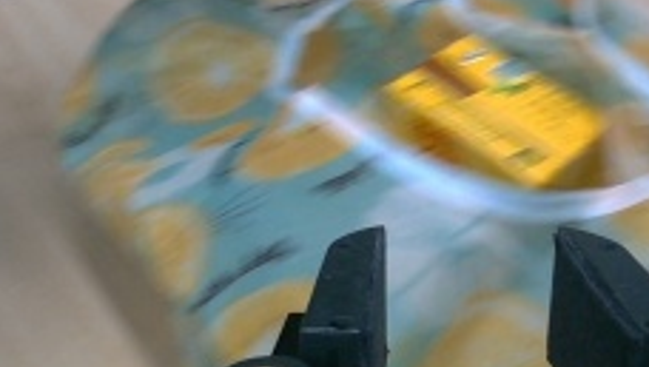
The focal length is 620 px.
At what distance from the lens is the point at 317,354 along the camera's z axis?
0.239 ft

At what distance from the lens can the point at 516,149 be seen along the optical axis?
179mm

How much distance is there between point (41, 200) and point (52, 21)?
0.169 meters

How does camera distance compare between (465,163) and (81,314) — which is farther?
(81,314)

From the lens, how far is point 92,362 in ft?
0.881

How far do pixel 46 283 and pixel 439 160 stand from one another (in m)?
0.201

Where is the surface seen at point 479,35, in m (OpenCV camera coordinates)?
(0.054, -0.051, 0.215)

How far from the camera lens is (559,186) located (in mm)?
177

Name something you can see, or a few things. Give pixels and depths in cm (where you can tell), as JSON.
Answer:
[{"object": "bag", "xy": [286, 140]}, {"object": "carton", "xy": [499, 118], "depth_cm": 18.7}]

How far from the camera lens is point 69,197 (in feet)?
1.105

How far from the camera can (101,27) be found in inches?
17.58

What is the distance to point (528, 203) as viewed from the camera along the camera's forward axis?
175mm

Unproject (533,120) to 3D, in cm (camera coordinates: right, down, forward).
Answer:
(6.4, -1.9, 18.5)

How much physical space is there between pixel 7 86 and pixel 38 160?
3.02 inches

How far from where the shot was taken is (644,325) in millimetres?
67
